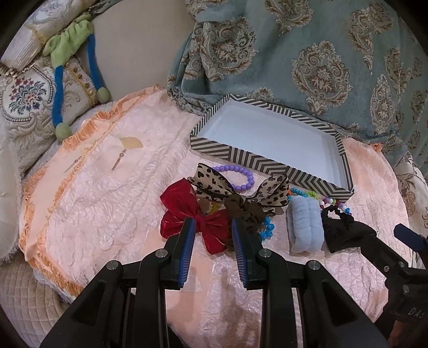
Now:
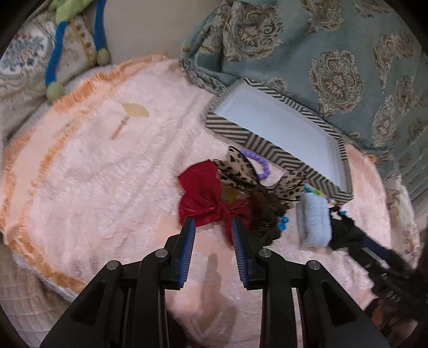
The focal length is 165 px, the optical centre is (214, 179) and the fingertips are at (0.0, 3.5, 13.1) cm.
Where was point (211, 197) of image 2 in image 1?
[189, 211]
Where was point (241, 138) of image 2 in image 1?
[224, 154]
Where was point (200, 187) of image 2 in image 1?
[177, 203]
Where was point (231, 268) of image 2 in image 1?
[212, 277]
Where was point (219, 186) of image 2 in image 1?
[194, 200]
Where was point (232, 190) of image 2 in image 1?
[208, 203]
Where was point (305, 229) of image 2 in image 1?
[293, 233]
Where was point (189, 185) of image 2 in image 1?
[168, 202]
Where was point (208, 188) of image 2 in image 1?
[184, 203]
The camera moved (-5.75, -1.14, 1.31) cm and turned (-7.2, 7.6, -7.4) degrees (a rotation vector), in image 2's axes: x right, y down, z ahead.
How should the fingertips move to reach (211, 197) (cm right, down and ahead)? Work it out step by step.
Match in image 1: (189, 211)
Lens distortion: small
Corrected for the turn = (189, 211) rotated by (7.2, -7.6, 7.4) degrees = (164, 186)
Disparity in x = 164 - 211 = -47 px
Pixels from centre = 164 - 214 = -50 px
Depth = (focal length × move right - pixels from centre × move ahead) / disparity = (165 × (-5.75) - (-50) × 1.31) / (-47) = (-948.75 - (-65.5)) / (-47) = -883.25 / (-47) = 18.8 cm
Right of the camera = (x - centre x) × depth / focal length = (211 - 214) × 18.8 / 165 = -0.3 cm
Down from the camera = (y - centre y) × depth / focal length = (197 - 179) × 18.8 / 165 = 2.1 cm
From the fingertips = (right, down, depth) - fingertips = (-0.3, 2.1, 18.8) - (0.0, 3.5, 13.1) = (-0.3, -1.4, 5.7) cm
Would closing now pinch that exact spot? no
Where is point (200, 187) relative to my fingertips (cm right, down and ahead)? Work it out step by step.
Match in image 1: (177, 203)
Lens distortion: small
Corrected for the turn = (177, 203) rotated by (7.2, -7.6, 7.4) degrees = (152, 176)
Disparity in x = 152 - 200 = -48 px
Pixels from centre = 152 - 214 = -62 px
Depth = (focal length × move right - pixels from centre × move ahead) / disparity = (165 × (-5.75) - (-62) × 1.31) / (-48) = (-948.75 - (-81.22)) / (-48) = -867.53 / (-48) = 18.1 cm
Right of the camera = (x - centre x) × depth / focal length = (200 - 214) × 18.1 / 165 = -1.5 cm
Down from the camera = (y - centre y) × depth / focal length = (187 - 179) × 18.1 / 165 = 0.9 cm
From the fingertips = (right, down, depth) - fingertips = (-1.5, 0.9, 18.1) - (0.0, 3.5, 13.1) = (-1.5, -2.6, 5.0) cm
Would closing now pinch that exact spot? no
